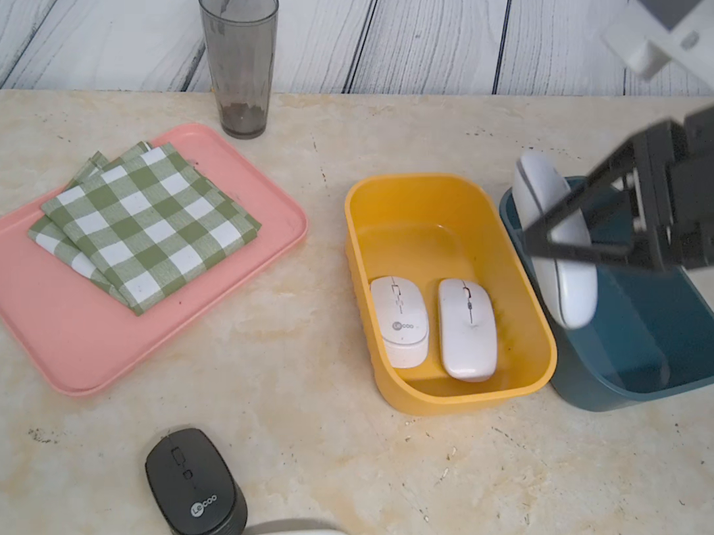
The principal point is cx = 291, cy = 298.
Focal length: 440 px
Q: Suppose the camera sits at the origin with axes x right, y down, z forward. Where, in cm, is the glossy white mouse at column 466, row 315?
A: [15.6, -0.6, 42.9]
